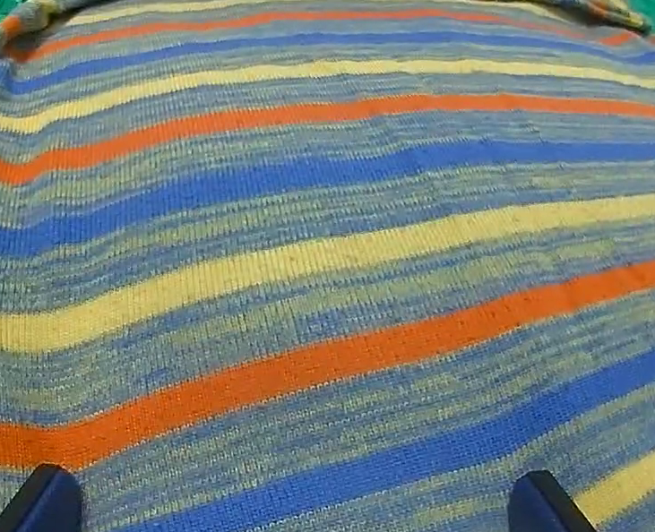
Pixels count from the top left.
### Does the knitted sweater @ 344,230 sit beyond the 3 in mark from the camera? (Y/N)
Y

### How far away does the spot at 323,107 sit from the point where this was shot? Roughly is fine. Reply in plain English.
The image puts the spot at 323,107 at a depth of 6 in.

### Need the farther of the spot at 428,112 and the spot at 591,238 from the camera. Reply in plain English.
Comparing how far the spot at 428,112 and the spot at 591,238 are from the camera, the farther is the spot at 428,112.

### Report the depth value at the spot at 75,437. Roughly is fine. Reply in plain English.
The spot at 75,437 is at a depth of 4 in.

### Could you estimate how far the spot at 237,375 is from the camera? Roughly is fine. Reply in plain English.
In camera coordinates, the spot at 237,375 has a depth of 4 in.

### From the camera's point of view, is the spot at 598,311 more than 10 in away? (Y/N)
N

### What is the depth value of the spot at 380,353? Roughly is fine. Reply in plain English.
Looking through the camera, the spot at 380,353 is about 4 in away.

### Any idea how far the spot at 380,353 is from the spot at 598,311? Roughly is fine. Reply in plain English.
Measured point to point, the spot at 380,353 and the spot at 598,311 are 2 in apart.

